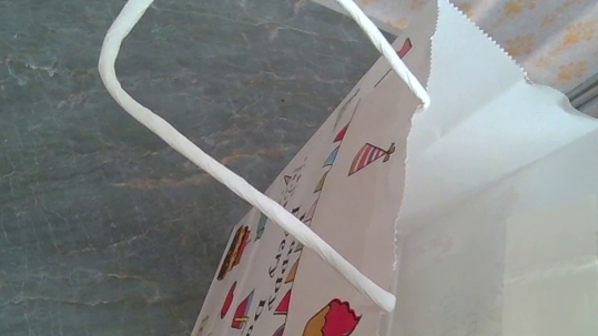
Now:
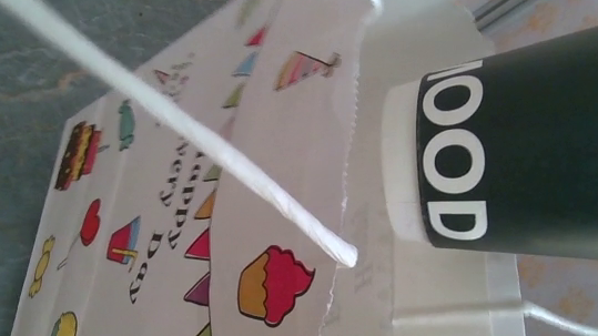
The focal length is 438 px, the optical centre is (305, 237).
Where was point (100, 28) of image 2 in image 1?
[249, 115]
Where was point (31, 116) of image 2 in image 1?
[193, 199]
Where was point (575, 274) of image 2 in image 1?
out of view
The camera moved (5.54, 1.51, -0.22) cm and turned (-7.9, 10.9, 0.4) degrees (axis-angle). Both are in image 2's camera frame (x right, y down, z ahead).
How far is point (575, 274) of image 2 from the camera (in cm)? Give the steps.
Match in image 1: out of view, so can't triangulate
Depth ≈ 70.5 cm
